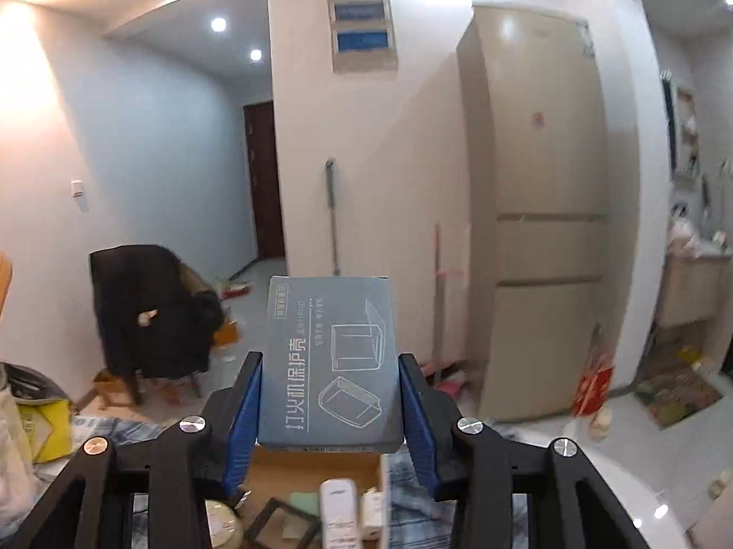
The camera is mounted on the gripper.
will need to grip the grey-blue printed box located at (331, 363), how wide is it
2 inches.
